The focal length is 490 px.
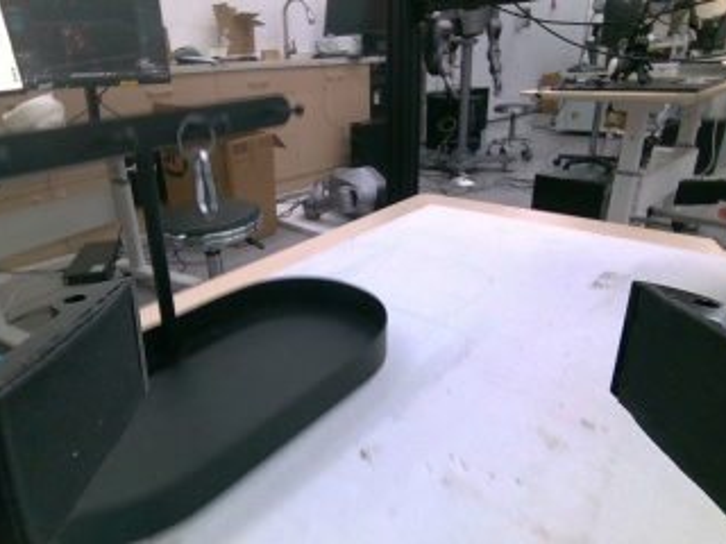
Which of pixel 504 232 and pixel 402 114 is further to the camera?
pixel 402 114

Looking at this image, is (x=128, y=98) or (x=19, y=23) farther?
(x=128, y=98)

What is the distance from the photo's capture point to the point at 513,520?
262 mm

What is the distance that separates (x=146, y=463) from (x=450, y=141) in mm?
3738

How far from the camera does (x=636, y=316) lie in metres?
0.092

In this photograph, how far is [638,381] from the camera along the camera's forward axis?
9.1 cm

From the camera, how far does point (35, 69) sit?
4.934 feet

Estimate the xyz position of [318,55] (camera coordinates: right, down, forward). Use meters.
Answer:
(-0.300, -1.446, 3.267)

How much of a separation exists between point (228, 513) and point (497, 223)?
544 millimetres

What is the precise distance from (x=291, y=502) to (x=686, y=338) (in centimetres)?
24.1

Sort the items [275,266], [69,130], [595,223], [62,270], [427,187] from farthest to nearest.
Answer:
1. [427,187]
2. [62,270]
3. [595,223]
4. [275,266]
5. [69,130]

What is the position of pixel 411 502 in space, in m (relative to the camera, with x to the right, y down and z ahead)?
(0.026, 0.126, 0.271)

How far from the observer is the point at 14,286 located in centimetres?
203.3

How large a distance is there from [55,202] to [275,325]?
5.386 feet

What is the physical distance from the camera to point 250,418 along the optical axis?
0.330 metres

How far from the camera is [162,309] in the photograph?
1.214 ft

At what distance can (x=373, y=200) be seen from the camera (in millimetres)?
2532

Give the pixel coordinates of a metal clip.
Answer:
[203,171]
